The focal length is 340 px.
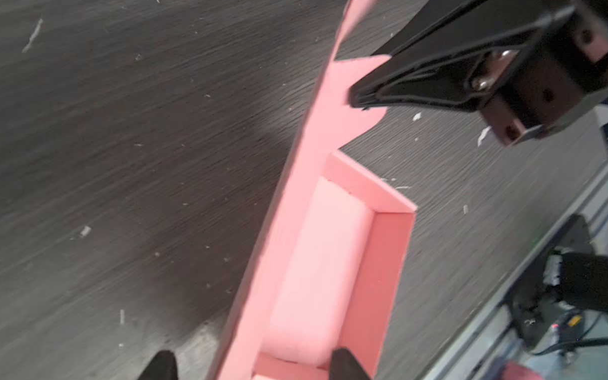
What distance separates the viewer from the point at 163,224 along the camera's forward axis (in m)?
0.220

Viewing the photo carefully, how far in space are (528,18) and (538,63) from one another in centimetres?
3.3

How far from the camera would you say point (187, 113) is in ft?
0.758

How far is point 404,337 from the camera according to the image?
34.6 cm

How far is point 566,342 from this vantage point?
48.6 cm

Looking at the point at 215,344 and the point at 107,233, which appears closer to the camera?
the point at 107,233

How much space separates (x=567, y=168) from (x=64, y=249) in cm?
61.8

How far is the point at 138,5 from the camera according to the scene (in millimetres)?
213

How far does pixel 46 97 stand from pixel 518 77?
264mm

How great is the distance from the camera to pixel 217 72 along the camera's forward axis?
24.6 centimetres

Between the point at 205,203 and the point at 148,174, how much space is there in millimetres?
45

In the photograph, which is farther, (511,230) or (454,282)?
(511,230)

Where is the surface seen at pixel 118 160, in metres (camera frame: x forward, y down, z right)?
(0.205, -0.018, -0.123)

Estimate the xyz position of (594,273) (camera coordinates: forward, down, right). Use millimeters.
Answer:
(441, 87, 320)

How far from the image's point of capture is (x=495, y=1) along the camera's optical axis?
15.8cm

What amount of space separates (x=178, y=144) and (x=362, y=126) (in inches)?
4.91

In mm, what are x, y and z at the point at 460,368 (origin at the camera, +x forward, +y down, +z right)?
(387, 173, 157)

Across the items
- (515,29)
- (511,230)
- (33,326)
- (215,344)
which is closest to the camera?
(515,29)

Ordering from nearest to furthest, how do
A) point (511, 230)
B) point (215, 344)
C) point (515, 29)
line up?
point (515, 29)
point (215, 344)
point (511, 230)

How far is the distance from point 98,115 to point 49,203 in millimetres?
59

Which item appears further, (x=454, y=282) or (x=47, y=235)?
(x=454, y=282)

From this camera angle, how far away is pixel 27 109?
176 millimetres

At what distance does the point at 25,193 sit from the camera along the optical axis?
0.175 meters
